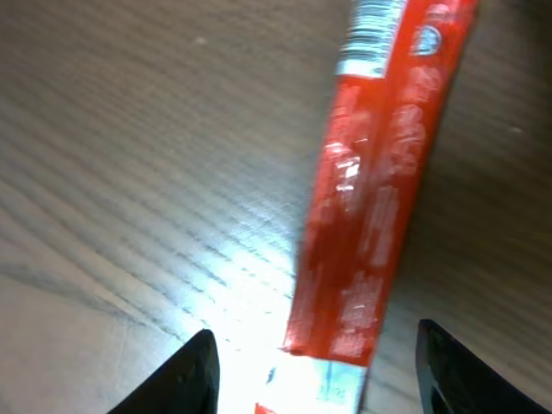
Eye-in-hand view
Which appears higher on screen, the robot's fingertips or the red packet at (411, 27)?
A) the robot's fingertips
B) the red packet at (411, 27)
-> B) the red packet at (411, 27)
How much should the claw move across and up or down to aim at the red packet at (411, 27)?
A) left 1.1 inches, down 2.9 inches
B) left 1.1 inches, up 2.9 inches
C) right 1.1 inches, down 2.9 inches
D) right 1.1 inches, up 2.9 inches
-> D) right 1.1 inches, up 2.9 inches
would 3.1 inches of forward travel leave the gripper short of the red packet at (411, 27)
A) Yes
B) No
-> B) No
